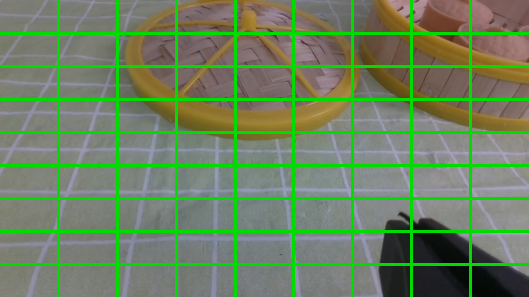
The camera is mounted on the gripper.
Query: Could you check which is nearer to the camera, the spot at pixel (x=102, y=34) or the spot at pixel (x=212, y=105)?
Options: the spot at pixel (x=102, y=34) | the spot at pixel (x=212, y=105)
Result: the spot at pixel (x=212, y=105)
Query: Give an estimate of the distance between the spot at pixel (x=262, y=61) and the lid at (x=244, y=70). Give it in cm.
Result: 2.0 cm
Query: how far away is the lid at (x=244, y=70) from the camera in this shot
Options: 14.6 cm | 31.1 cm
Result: 31.1 cm
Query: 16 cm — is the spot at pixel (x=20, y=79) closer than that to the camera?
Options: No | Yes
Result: No
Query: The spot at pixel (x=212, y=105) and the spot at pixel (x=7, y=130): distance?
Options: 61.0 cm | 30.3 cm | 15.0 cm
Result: 15.0 cm
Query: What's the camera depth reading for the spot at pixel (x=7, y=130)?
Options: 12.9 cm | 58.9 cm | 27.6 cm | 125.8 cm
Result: 27.6 cm
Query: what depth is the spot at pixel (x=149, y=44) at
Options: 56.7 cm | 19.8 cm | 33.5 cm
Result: 33.5 cm
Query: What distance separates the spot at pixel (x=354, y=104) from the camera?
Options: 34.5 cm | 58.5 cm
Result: 34.5 cm
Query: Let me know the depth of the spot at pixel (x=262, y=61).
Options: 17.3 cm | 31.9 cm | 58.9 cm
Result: 31.9 cm
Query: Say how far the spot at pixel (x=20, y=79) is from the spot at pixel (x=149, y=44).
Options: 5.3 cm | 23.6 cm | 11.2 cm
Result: 11.2 cm
